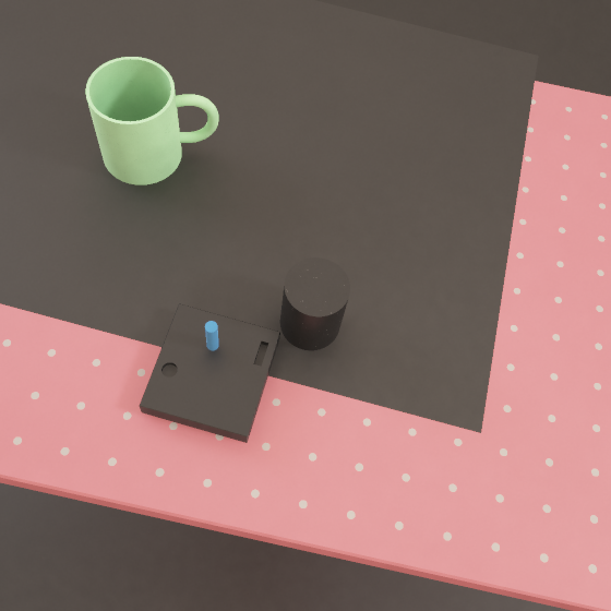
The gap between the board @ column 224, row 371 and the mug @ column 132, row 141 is 14 cm.
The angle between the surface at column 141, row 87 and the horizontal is 90 deg.
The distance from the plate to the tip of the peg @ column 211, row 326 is 4 cm.
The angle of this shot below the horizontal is 64 deg.
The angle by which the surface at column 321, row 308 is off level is 0 deg.
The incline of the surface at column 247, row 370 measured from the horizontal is 0 deg.
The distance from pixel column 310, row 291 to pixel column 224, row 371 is 10 cm.
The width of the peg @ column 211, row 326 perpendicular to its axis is 1 cm.
